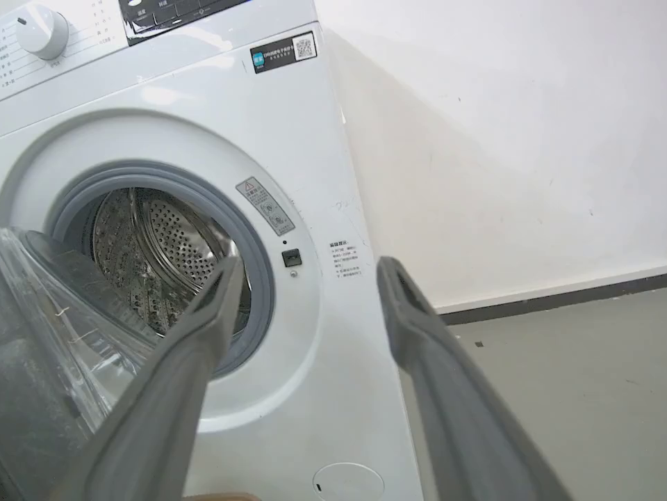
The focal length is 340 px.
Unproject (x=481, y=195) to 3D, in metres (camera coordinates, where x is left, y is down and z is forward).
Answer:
(-0.373, -0.139, 0.893)

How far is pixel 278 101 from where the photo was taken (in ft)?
1.157

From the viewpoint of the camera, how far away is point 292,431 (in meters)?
0.518

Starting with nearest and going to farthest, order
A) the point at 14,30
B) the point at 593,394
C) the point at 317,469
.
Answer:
the point at 14,30 < the point at 317,469 < the point at 593,394

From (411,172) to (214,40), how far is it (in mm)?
628

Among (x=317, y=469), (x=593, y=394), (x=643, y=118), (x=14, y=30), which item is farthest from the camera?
(x=643, y=118)

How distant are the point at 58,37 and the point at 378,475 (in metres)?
0.732

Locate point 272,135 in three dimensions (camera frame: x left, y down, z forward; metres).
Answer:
(0.066, -0.125, 0.364)

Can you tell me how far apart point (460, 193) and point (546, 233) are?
0.251 m

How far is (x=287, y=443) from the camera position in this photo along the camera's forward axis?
527 mm

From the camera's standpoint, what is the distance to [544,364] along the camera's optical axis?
0.818 meters

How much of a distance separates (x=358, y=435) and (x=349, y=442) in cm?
2.0

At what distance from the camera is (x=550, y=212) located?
902 mm

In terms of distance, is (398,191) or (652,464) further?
(398,191)

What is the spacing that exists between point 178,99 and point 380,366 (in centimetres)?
41.1

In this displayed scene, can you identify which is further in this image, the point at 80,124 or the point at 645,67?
the point at 645,67

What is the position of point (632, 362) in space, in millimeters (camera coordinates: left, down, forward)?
(-648, 242, 766)

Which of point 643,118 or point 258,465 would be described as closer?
point 258,465

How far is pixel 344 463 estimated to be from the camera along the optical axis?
0.536 meters

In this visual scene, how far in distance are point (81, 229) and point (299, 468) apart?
503 mm

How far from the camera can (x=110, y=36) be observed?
0.346 meters

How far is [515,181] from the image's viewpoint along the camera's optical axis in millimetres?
879

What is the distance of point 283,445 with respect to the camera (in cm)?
53.0
